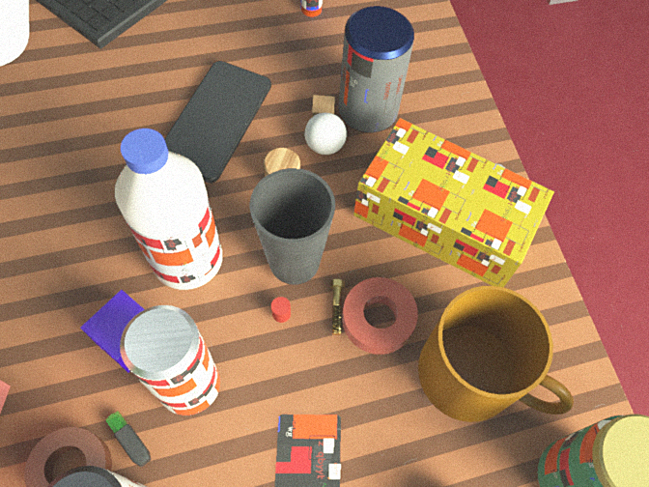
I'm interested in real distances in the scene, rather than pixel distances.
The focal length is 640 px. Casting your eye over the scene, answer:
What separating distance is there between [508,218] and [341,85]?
0.725 ft

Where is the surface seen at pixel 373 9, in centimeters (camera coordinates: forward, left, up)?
(60.2, -4.6, 22.2)

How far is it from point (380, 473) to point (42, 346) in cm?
31.6

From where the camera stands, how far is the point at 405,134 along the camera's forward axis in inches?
23.96

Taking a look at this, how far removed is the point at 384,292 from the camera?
58.8cm

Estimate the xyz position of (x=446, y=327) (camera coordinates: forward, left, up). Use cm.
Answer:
(58.2, -11.3, -7.7)

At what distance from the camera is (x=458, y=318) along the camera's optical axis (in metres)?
0.57

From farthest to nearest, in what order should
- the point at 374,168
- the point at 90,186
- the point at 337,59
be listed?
the point at 337,59 → the point at 90,186 → the point at 374,168

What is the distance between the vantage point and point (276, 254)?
538 millimetres

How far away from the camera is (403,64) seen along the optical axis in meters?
0.60

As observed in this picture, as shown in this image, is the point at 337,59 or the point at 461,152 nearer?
the point at 461,152

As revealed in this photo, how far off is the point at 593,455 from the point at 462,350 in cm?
16.7

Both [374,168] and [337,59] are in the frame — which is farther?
[337,59]

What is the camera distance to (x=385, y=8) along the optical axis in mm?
603

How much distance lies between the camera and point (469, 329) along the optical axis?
1.935 ft

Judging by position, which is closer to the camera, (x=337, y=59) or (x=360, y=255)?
(x=360, y=255)

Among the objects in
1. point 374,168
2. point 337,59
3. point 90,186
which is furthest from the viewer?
point 337,59

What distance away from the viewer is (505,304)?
528 millimetres

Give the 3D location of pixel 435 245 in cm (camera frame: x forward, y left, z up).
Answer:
(60.7, -10.6, -0.2)

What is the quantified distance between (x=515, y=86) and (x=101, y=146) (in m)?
1.24

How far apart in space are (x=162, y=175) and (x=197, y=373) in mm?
146

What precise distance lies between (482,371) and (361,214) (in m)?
0.19

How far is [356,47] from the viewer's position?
1.914ft
